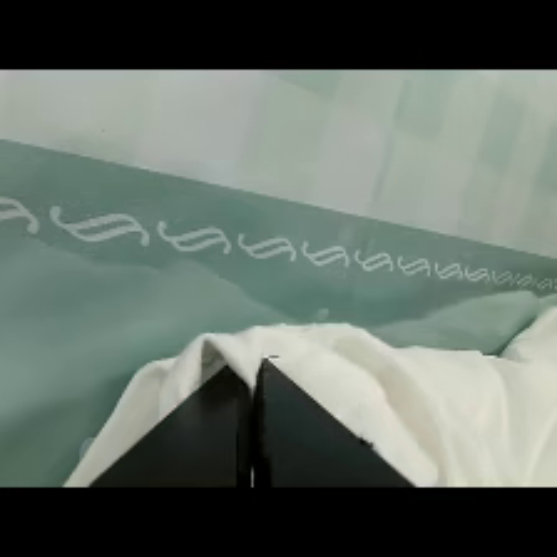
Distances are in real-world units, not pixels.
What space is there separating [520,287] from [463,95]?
15.9cm

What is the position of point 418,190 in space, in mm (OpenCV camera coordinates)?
(74, -45, 277)

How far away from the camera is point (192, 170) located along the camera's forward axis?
0.619 ft

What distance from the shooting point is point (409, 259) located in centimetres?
28.8

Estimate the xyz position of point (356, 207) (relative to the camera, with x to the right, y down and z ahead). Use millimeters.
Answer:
(41, -34, 249)

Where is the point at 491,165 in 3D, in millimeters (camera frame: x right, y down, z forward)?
(122, -65, 315)

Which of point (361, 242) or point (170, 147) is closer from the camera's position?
point (170, 147)

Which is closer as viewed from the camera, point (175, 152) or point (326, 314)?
point (175, 152)

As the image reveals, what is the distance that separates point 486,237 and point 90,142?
0.802ft

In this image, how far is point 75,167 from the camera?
16.3 cm

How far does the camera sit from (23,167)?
153mm

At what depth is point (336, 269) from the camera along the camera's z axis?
0.253 m

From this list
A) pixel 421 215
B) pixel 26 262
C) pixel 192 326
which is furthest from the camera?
pixel 421 215

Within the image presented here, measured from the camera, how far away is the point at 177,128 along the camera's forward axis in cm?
18.1

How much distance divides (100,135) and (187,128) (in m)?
0.029

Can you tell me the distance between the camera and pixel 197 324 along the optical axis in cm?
20.7

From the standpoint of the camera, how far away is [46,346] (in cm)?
17.0

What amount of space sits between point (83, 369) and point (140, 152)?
6.7cm

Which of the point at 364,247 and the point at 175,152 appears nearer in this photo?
the point at 175,152

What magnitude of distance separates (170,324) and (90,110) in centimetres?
7.3

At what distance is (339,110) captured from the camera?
22.6 centimetres

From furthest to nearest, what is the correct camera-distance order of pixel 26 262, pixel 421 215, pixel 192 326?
pixel 421 215 → pixel 192 326 → pixel 26 262

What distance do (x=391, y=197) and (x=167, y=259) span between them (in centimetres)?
11.8
